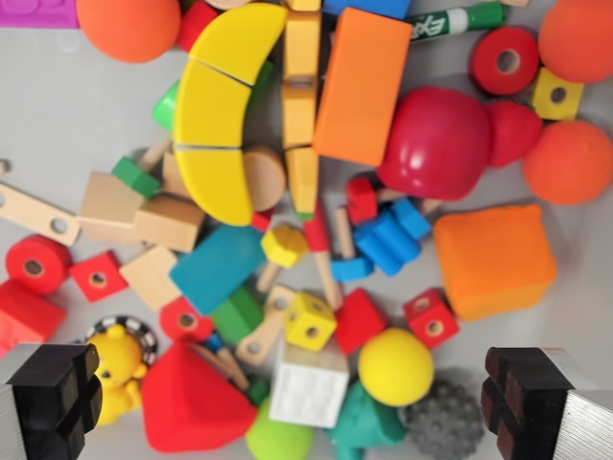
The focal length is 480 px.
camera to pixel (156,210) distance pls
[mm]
Somewhere near 357 millimetres.
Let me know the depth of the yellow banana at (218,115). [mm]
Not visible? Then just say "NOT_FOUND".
Looks like 302 millimetres.
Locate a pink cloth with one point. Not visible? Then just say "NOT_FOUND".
NOT_FOUND
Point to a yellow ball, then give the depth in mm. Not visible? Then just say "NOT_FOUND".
(395,366), 383 millimetres
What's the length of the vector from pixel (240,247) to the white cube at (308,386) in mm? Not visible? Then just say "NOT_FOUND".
I get 125 millimetres.
